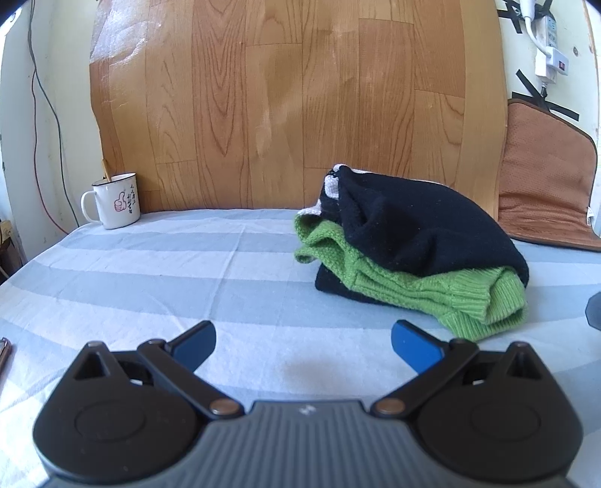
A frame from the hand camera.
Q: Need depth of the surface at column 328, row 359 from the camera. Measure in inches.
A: The camera is 7.2 inches from the surface at column 328, row 359.
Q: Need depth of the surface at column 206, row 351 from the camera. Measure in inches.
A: The camera is 4.7 inches from the surface at column 206, row 351.
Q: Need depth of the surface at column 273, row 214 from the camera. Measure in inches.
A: The camera is 17.6 inches from the surface at column 273, row 214.
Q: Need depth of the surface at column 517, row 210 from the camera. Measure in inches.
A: The camera is 17.1 inches from the surface at column 517, row 210.
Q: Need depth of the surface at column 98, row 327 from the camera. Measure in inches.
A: The camera is 7.7 inches from the surface at column 98, row 327.
